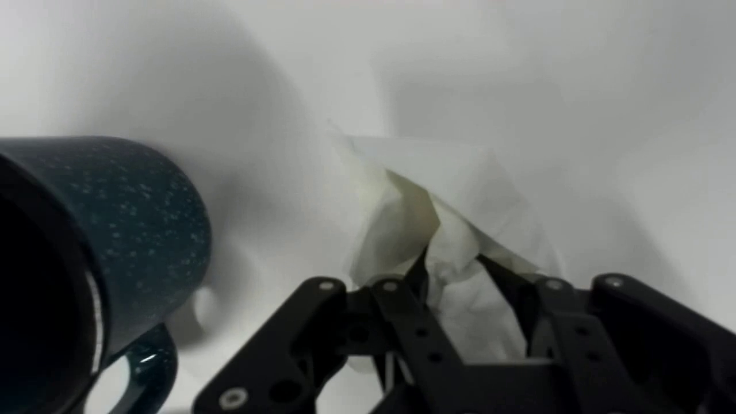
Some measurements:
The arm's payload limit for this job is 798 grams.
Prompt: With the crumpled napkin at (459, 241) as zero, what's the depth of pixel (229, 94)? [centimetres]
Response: Roughly 4.5 cm farther from the camera.

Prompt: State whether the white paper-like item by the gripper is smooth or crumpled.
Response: The white paper-like item is crumpled.

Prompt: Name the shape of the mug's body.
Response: Roughly cylindrical

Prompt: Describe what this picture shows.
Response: A black robotic gripper is at a crumpled white tissue or piece of paper on a white surface, with a dark blue speckled mug to the left.

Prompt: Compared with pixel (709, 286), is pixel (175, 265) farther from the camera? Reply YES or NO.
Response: NO

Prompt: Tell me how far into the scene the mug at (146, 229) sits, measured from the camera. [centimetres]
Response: It's roughly 15.9 cm from the lens.

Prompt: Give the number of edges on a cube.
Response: 12 edges

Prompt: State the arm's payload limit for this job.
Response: 798 grams

